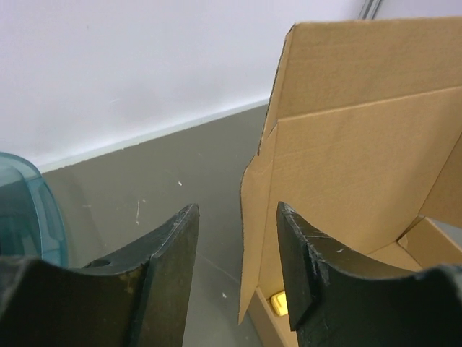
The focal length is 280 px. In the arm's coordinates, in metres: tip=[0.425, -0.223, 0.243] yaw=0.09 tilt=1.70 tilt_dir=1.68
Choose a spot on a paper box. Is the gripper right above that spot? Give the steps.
Paper box: at (346, 166)
Spot straight below the gripper: (212, 344)
Gap right in the picture ≈ 0.099 m
Gap up in the picture ≈ 0.087 m
Picture right, in the arm's axes = (cos(yaw), sin(yaw)) = (cos(0.09), sin(0.09)) = (0.996, 0.090)
Picture up, in the arm's axes = (-sin(yaw), cos(yaw)) = (-0.090, 0.996)
Move = gap right × picture right + gap up × picture up = 0.099 × (0.996, 0.090) + 0.087 × (-0.090, 0.996) = (0.091, 0.096) m
Goal = tip + move = (0.425, -0.223) + (0.091, 0.096) = (0.516, -0.127) m
Distance to move = √(0.091² + 0.096²) = 0.132 m
Lined up (within 0.02 m)? 0.132 ≥ 0.02, so no
